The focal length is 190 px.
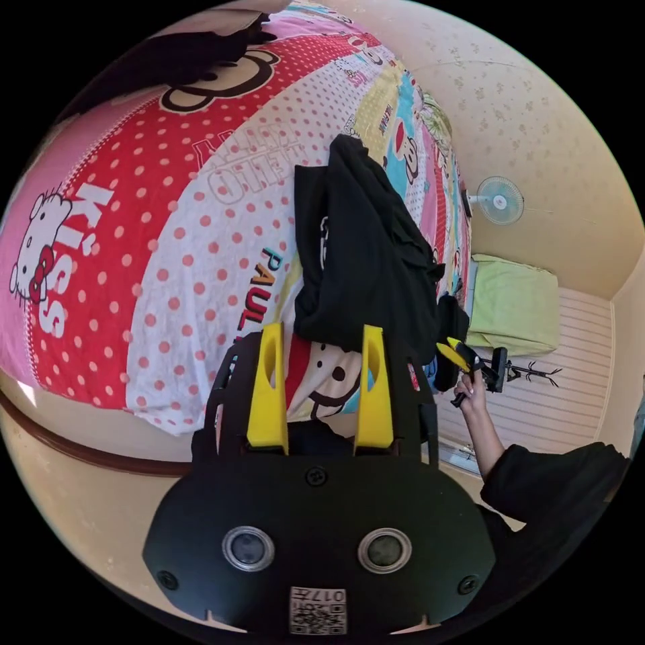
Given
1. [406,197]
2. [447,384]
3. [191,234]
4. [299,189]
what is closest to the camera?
[191,234]

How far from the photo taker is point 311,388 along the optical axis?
24.3 cm

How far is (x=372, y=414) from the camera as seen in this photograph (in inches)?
2.80

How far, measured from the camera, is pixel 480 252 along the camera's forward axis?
1.886 m

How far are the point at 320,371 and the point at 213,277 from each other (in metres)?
0.172

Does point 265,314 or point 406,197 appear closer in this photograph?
point 265,314

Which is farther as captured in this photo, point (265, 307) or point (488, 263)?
point (488, 263)

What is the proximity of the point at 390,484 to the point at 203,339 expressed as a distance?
0.565 feet

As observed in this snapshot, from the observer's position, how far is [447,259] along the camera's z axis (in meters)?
0.706

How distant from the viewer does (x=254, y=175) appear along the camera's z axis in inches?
5.99

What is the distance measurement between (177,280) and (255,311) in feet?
0.268

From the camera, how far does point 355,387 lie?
30.6 cm

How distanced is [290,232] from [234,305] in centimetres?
10.4

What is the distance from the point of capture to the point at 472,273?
194.8 centimetres

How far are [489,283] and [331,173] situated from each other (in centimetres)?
259.7

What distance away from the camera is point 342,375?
284mm

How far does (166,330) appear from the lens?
0.414 feet

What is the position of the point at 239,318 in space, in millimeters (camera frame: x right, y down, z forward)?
(-85, -11, 173)

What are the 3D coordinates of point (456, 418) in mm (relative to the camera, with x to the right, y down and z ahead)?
(1915, 1316, 2243)

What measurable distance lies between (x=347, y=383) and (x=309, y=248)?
205 mm

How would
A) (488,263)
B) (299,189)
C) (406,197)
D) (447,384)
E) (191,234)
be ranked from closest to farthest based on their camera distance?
1. (191,234)
2. (299,189)
3. (406,197)
4. (447,384)
5. (488,263)

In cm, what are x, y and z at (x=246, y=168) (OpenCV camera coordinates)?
(-8.4, -16.8, 14.4)

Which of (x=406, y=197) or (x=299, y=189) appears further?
(x=406, y=197)
